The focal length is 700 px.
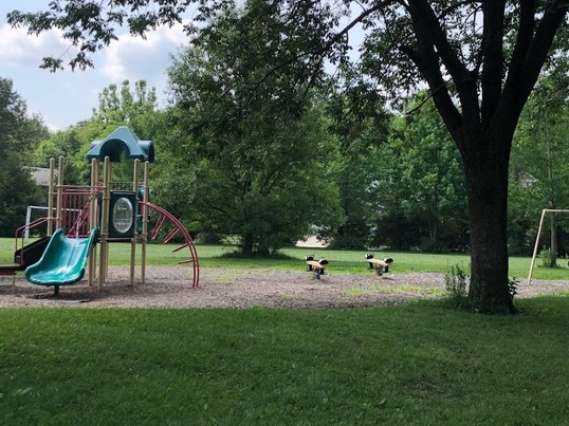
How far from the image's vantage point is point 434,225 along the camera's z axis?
53.0m

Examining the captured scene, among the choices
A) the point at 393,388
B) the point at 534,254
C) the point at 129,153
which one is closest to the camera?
the point at 393,388

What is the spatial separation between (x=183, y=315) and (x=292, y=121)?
16.7 ft

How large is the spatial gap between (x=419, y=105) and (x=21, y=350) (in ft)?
22.5

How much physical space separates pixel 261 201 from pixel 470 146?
1673 centimetres

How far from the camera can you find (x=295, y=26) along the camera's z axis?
39.6 ft

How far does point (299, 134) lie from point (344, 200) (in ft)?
89.9

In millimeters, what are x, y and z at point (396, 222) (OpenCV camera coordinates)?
(8696, 716, 54459)

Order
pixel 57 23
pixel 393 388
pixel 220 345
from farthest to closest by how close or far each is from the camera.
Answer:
pixel 57 23
pixel 220 345
pixel 393 388

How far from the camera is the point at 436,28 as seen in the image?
10.6 metres

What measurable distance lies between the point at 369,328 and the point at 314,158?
1872cm

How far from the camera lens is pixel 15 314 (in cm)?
933

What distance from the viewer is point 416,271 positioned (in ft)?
80.3

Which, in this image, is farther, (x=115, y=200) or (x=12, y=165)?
(x=12, y=165)

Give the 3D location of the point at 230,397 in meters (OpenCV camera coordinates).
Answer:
(-0.43, 1.48, 5.91)

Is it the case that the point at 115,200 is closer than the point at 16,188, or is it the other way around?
the point at 115,200

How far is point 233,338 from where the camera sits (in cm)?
797

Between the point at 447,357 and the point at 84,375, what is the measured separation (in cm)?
368

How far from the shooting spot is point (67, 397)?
5671 mm

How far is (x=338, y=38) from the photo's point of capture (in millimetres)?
12173

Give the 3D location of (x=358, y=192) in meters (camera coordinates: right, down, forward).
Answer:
(5.72, -1.58, 54.24)

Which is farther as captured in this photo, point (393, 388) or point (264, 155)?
point (264, 155)

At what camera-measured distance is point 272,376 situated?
654cm
